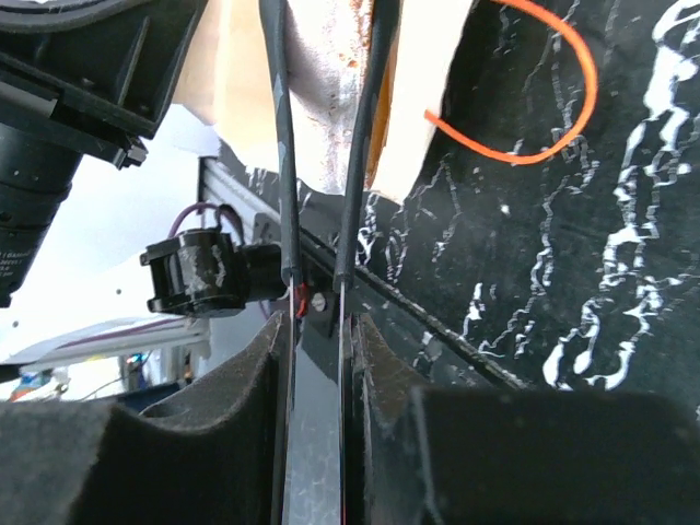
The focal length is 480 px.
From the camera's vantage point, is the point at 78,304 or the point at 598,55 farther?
the point at 78,304

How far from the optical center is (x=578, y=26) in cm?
24.9

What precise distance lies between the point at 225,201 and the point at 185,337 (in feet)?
0.805

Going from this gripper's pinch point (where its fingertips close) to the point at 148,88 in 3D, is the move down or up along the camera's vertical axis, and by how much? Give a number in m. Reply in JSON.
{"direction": "up", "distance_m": 0.113}

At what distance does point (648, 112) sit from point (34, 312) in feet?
1.739

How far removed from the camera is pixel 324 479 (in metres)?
0.522

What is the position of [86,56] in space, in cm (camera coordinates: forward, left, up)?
(22.9, 12.9, 10.1)

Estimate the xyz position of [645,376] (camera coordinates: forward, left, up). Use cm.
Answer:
(23.5, -14.7, -5.7)

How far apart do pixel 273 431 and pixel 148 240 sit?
0.744 meters

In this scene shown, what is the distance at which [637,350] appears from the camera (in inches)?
9.33

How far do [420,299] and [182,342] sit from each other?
0.546m

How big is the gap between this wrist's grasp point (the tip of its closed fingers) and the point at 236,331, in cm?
58.7

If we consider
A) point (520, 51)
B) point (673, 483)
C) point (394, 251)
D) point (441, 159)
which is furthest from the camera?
point (394, 251)

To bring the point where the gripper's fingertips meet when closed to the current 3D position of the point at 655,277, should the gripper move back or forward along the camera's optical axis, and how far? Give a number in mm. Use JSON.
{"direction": "forward", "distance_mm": 78}

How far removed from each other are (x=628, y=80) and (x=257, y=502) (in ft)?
0.829

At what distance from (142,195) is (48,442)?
759 mm

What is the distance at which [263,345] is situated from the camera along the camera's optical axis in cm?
10.9

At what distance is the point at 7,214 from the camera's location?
0.247 metres

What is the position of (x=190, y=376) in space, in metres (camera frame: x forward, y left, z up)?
(0.914, 0.310, -0.222)

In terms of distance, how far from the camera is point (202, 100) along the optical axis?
27.1 centimetres

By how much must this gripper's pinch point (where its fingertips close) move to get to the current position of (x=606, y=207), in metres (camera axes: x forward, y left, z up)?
(0.095, -0.141, 0.047)

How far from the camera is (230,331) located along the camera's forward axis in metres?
0.732

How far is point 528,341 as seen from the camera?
289 mm

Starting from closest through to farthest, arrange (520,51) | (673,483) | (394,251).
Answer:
1. (673,483)
2. (520,51)
3. (394,251)

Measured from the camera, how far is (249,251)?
19.39 inches

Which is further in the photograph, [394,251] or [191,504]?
[394,251]

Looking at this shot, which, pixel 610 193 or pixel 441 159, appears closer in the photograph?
pixel 610 193
